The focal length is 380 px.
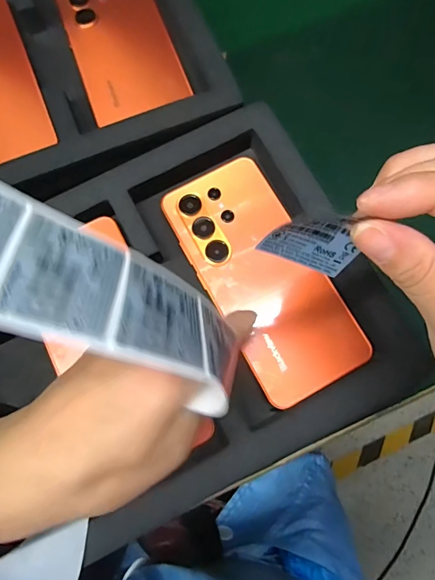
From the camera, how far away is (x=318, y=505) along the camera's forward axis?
444 millimetres

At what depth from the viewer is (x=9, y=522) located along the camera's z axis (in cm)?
14.3

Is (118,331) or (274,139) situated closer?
(118,331)

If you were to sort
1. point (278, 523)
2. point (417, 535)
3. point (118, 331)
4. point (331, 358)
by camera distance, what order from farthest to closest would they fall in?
point (417, 535) > point (278, 523) > point (331, 358) > point (118, 331)

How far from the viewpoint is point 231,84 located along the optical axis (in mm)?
281

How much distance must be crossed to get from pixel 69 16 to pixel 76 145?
13.3 centimetres

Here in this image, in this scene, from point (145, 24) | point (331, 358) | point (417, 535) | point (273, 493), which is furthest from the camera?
point (417, 535)

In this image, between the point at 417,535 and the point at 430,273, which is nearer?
the point at 430,273

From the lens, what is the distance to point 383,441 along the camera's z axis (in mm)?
1008

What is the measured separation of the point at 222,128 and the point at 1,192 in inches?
7.45

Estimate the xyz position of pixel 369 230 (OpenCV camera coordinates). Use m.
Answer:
(0.052, -0.020, 0.132)

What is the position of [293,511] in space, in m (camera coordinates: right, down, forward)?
(0.084, 0.243, 0.422)

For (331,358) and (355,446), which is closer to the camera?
(331,358)

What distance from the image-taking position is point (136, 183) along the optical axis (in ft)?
0.883

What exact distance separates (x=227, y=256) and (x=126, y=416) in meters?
0.144

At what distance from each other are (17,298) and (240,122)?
0.218 metres

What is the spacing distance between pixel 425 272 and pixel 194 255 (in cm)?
16.4

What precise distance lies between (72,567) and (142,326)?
0.555 feet

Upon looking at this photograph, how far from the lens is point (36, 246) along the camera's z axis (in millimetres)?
127

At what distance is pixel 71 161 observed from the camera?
271mm

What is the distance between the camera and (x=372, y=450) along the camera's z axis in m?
1.003

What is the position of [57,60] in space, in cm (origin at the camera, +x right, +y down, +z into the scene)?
(-13.4, -19.2, 32.1)

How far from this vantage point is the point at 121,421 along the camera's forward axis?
0.501 feet
